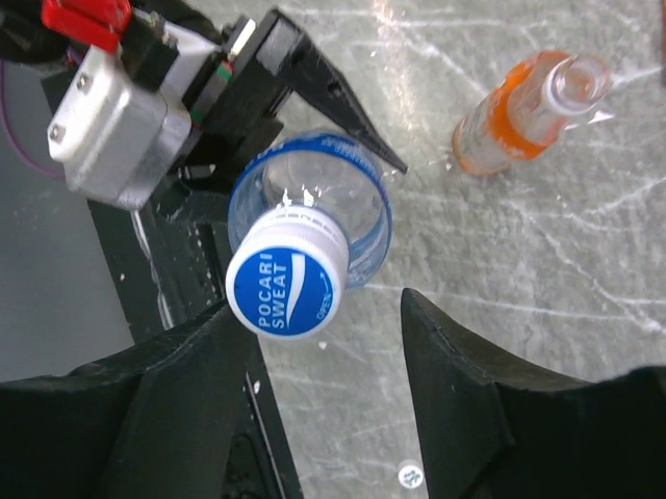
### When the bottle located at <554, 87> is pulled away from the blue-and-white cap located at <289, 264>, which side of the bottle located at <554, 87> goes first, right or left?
right

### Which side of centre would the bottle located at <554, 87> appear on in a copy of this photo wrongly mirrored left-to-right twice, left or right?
right

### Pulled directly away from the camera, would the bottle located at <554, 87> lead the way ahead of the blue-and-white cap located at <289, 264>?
yes

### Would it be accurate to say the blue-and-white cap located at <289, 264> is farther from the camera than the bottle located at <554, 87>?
no

